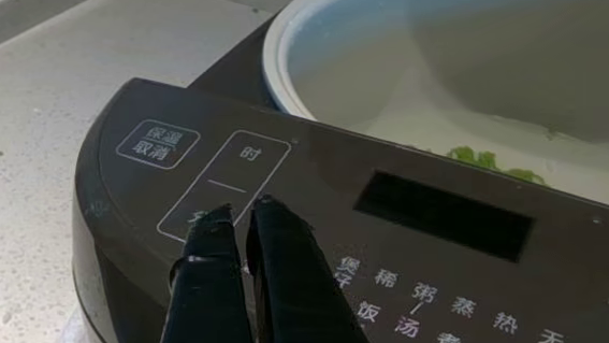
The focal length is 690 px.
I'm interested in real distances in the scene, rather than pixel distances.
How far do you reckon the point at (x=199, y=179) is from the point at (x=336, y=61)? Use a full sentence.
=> As the crow flies, the point at (x=199, y=179) to the point at (x=336, y=61) is 8 inches.
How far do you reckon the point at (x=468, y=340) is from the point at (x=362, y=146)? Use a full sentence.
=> As the crow flies, the point at (x=468, y=340) to the point at (x=362, y=146) is 3 inches.
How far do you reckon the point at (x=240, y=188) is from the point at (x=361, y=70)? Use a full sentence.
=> As the crow flies, the point at (x=240, y=188) to the point at (x=361, y=70) is 9 inches.
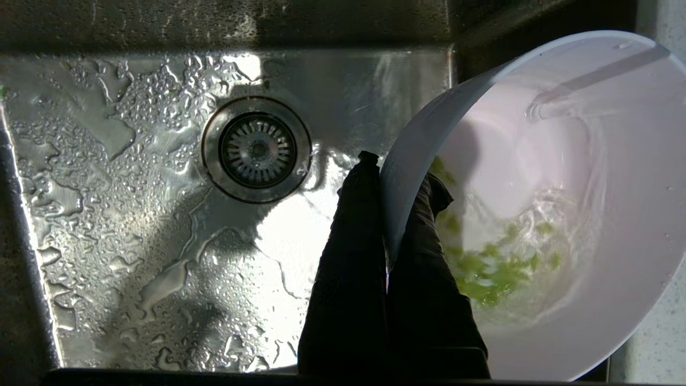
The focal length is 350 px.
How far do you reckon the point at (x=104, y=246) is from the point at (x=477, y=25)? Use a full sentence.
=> As the crow flies, the point at (x=104, y=246) to the point at (x=477, y=25) is 17 inches.
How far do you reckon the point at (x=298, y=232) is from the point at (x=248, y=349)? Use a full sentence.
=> As the crow flies, the point at (x=298, y=232) to the point at (x=248, y=349) is 6 inches.
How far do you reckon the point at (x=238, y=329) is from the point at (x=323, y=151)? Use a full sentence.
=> As the crow flies, the point at (x=238, y=329) to the point at (x=323, y=151) is 9 inches.
